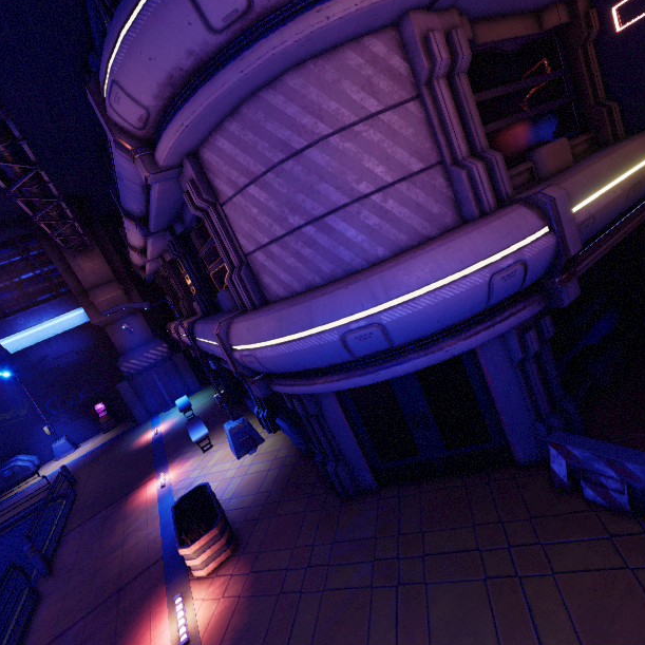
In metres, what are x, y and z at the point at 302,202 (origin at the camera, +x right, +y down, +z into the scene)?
(-0.32, -1.89, 5.26)

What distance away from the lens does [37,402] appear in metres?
20.8

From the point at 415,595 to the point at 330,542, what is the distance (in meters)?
1.98

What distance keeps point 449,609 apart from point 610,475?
3.04 metres

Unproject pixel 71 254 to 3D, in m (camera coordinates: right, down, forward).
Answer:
(-13.07, -3.52, 17.35)

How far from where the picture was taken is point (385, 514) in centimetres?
679

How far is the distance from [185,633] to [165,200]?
28.5ft

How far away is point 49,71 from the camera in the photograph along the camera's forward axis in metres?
9.21

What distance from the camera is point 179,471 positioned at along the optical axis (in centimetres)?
1231

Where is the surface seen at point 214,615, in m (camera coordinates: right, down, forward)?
(-1.99, 5.39, 6.29)

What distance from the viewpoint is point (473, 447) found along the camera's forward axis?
6732mm

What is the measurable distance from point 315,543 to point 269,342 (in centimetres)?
437

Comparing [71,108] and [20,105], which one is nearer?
[20,105]

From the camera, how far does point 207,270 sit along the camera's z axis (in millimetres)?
10471

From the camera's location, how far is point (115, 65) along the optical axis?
4714mm

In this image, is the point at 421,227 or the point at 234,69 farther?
the point at 421,227

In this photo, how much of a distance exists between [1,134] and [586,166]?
37.6ft

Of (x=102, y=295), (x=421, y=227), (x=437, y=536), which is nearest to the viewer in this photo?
(x=421, y=227)

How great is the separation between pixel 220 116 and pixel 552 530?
26.6 ft

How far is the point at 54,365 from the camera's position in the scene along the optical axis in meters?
21.2

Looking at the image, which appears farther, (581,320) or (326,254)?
(581,320)

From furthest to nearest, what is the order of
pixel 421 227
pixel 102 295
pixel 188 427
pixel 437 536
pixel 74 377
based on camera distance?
pixel 74 377
pixel 102 295
pixel 188 427
pixel 437 536
pixel 421 227

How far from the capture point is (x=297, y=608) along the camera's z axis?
5.77 meters
